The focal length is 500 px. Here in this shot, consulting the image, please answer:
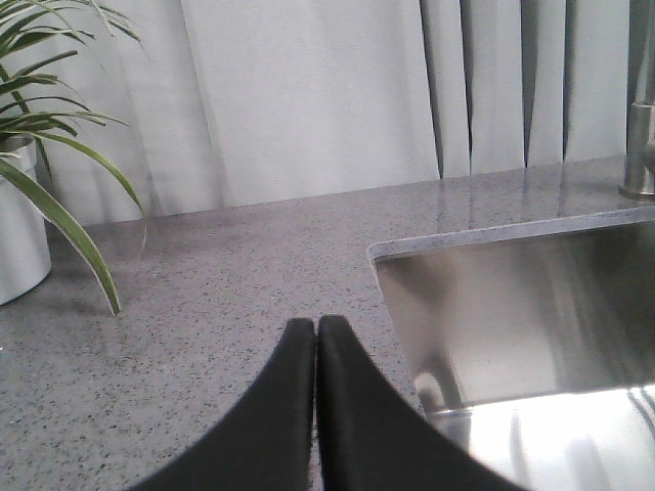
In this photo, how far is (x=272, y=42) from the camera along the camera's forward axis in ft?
2.23

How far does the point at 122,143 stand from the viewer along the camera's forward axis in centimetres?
69.5

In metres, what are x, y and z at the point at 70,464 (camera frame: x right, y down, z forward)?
(-0.145, 0.143, 0.303)

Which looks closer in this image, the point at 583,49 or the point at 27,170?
the point at 27,170

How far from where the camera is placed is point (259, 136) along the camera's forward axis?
2.397 ft

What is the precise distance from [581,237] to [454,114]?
0.27 m

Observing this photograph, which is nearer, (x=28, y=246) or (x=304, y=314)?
(x=304, y=314)

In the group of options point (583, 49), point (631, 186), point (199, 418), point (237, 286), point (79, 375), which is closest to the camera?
point (199, 418)

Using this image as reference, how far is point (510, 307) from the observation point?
533mm

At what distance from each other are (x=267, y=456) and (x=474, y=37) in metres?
0.70

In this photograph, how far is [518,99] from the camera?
0.69 metres

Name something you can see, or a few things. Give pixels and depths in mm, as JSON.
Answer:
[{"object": "speckled grey countertop", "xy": [206, 287], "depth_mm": 502}, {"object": "potted plant", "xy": [31, 134], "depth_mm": 537}]

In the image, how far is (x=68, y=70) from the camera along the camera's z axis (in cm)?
65.8

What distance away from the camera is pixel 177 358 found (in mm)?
394

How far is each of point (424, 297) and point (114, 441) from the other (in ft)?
1.01

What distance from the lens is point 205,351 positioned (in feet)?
1.31

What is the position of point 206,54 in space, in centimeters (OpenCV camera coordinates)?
(-14.6, -22.8, 68.3)

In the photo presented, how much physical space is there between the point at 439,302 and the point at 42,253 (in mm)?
430
